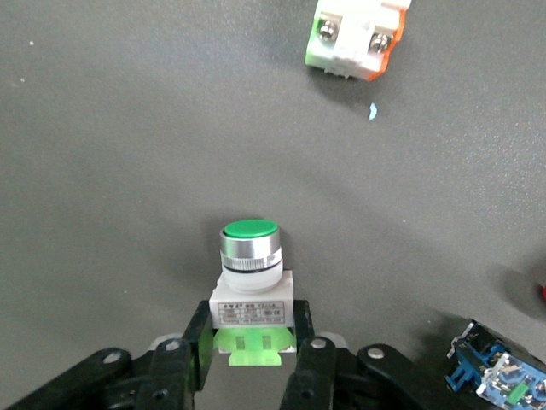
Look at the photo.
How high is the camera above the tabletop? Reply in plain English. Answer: The lens's height over the tabletop is 15.7 centimeters.
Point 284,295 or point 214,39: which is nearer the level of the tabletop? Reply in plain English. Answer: Of point 284,295 and point 214,39, point 214,39 is lower.
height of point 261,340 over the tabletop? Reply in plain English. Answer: Measured up from the tabletop, point 261,340 is at 2.9 centimeters.
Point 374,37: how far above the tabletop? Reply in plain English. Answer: Relative to the tabletop, the height of point 374,37 is 3.3 centimeters.
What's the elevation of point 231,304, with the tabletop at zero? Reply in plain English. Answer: Relative to the tabletop, the height of point 231,304 is 3.0 centimeters.
